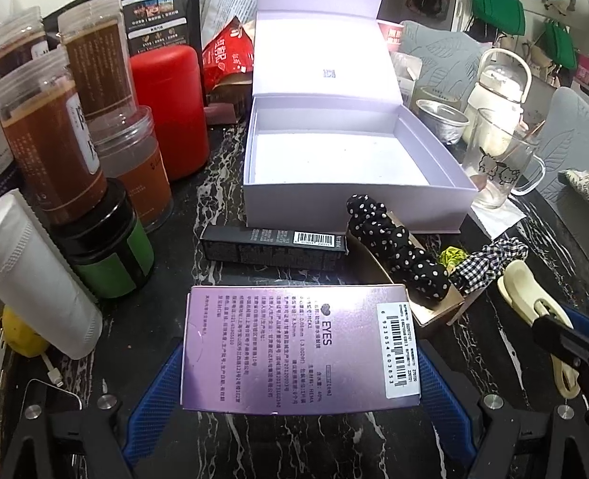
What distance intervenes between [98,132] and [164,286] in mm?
145

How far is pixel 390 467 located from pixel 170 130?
0.358m

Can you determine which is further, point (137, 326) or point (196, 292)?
point (137, 326)

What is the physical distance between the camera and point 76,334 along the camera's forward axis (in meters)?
0.162

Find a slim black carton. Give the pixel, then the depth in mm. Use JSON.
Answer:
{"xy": [275, 242], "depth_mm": 227}

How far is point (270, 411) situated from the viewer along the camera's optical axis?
0.293 feet

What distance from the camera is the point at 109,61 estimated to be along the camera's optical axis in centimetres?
16.6

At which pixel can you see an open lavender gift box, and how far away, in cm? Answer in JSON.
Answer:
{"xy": [346, 162], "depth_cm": 35.5}

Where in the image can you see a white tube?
(33, 280)

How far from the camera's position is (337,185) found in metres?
0.230

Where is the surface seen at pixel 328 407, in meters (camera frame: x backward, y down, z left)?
(-0.090, 0.059, -0.012)

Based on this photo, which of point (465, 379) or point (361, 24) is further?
point (361, 24)

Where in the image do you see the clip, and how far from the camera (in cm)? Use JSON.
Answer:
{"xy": [530, 299], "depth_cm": 13.2}

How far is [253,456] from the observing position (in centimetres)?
14.0

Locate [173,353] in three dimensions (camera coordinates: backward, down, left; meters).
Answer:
(-0.096, 0.042, 0.046)

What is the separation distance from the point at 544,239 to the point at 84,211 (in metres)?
0.498

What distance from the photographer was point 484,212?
1.004 feet

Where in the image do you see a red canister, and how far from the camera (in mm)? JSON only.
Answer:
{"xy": [171, 110], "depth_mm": 266}

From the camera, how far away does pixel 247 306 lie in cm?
10.9

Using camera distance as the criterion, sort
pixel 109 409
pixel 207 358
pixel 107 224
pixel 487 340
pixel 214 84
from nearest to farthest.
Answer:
pixel 109 409 → pixel 207 358 → pixel 107 224 → pixel 487 340 → pixel 214 84

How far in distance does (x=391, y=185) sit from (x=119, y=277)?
23.4 centimetres

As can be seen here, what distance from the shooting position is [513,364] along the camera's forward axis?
0.577ft
